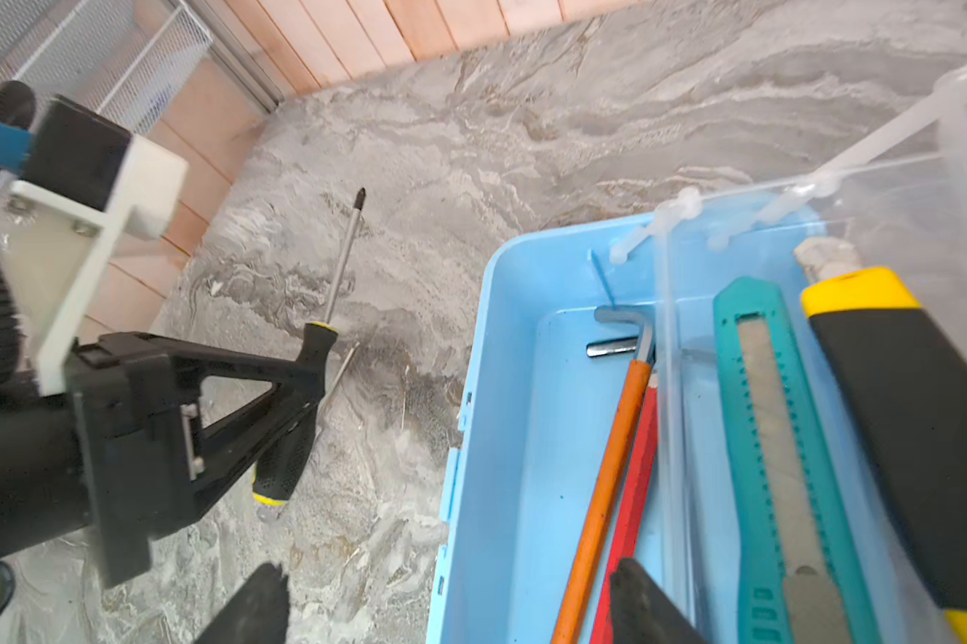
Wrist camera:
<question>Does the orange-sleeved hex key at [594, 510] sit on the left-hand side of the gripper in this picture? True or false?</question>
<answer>false</answer>
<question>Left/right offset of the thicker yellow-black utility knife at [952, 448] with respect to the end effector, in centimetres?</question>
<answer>Estimate: 14.9 centimetres right.</answer>
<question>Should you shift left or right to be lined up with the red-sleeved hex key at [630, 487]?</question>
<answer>I'd say right.</answer>
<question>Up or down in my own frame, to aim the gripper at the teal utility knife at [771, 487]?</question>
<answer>In the gripper's own frame, the vertical direction toward the teal utility knife at [771, 487] is down.</answer>
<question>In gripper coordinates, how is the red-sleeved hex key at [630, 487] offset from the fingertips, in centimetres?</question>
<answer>The fingertips will meet the red-sleeved hex key at [630, 487] after a gripper-frame move of 9.9 centimetres right, 9.6 centimetres down and 11.8 centimetres forward.</answer>
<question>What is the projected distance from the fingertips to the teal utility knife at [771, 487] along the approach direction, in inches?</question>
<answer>That'd be 2.2 inches.</answer>
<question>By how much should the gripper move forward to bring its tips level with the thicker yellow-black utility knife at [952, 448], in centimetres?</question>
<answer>It's 4.5 centimetres.</answer>
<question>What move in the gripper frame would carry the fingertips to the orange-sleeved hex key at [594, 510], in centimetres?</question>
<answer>Shift 8.2 centimetres right, 11.0 centimetres down and 11.7 centimetres forward.</answer>
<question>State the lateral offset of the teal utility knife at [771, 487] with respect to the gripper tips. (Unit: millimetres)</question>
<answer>Around 112 millimetres right.</answer>
